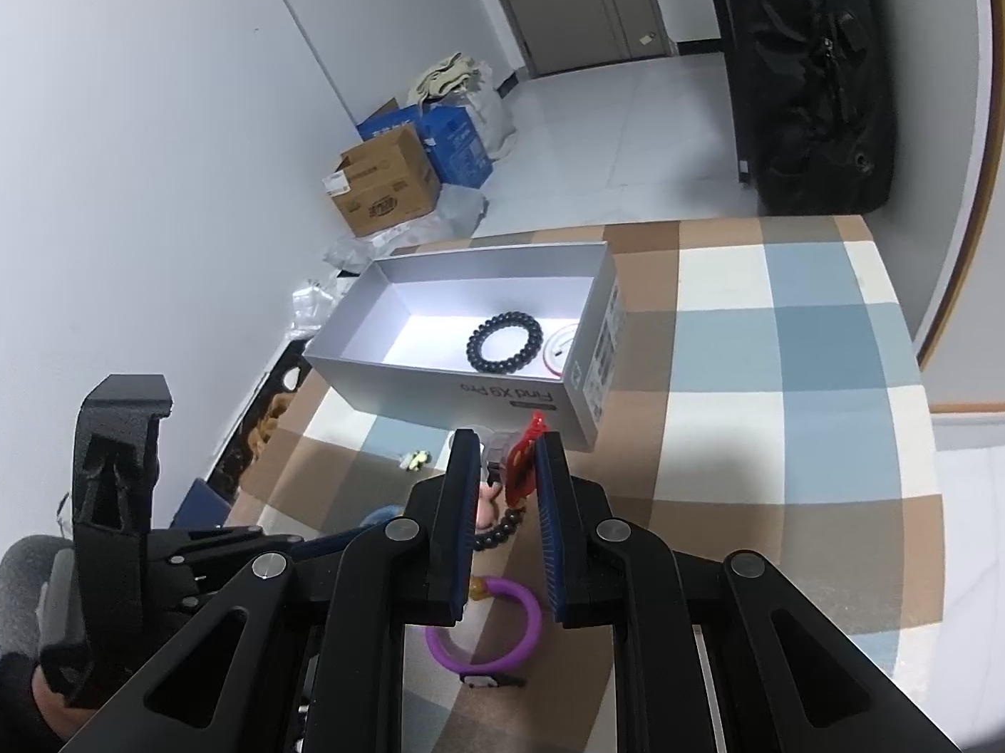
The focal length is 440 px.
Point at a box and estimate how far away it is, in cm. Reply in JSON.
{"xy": [391, 345], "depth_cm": 33.6}
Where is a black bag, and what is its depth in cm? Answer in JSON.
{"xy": [811, 68], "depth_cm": 28.0}
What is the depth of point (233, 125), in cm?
87.3
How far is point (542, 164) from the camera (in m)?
1.42
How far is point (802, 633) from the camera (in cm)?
4.4
